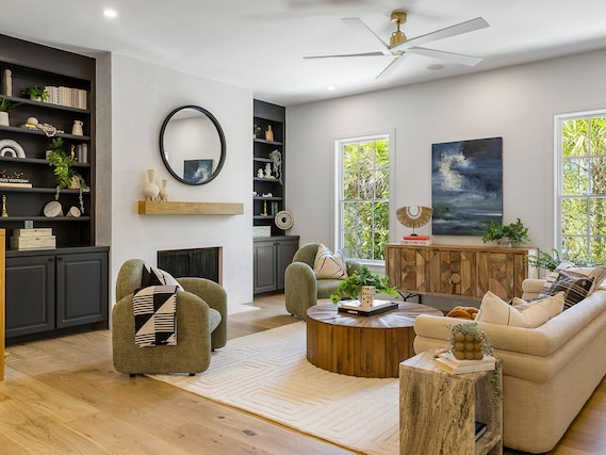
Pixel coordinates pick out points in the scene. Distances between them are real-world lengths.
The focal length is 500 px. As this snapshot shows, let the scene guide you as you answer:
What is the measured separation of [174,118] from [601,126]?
188 inches

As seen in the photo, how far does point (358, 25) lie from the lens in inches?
153

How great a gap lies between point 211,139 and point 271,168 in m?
1.63

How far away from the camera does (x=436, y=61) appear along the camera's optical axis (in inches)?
216

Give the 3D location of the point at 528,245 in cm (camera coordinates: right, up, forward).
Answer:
(254, -20, 552)

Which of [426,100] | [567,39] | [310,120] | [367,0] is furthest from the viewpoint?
[310,120]

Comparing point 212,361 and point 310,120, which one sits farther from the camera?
point 310,120

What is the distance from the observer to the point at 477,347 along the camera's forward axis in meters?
2.27

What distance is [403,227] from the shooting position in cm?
657

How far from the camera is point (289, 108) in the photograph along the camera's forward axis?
791 cm

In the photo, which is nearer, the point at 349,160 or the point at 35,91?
the point at 35,91

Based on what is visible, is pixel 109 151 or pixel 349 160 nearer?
pixel 109 151

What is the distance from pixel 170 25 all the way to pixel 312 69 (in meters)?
1.85

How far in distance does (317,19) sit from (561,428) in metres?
3.66

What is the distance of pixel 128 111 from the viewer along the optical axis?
18.0 feet

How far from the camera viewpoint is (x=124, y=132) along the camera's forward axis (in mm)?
5453

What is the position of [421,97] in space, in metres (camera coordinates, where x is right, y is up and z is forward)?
(1.54, 1.69, 6.43)

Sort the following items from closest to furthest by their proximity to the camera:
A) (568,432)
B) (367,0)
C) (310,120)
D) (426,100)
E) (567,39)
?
(568,432) < (367,0) < (567,39) < (426,100) < (310,120)

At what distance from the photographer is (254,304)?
6796mm

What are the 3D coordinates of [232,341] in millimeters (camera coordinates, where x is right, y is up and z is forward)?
(-667, -1083, 4740)

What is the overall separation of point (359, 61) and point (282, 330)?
10.1ft

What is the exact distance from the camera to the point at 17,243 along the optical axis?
4816 millimetres

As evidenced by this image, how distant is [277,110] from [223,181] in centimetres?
187
